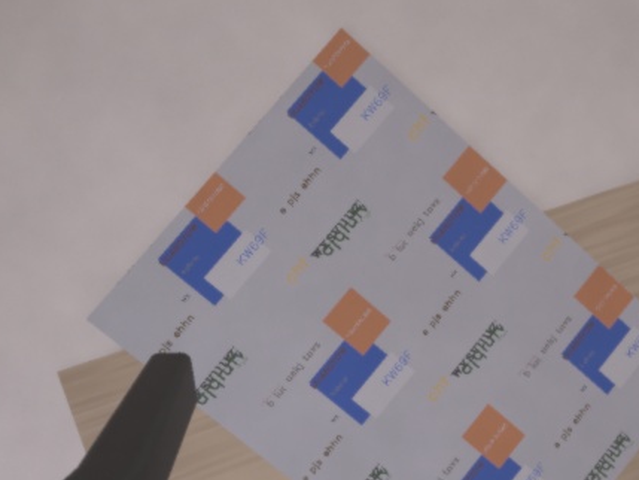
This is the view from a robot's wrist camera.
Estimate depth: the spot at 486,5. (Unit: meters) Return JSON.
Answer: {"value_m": 0.38}
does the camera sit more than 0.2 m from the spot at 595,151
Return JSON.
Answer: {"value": true}
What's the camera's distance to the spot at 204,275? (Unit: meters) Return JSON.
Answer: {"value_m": 0.36}
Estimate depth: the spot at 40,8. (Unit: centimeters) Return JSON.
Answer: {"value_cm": 35}
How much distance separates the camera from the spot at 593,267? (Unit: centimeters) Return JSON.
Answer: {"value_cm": 38}
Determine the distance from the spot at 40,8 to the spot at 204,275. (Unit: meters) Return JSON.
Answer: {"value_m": 0.16}
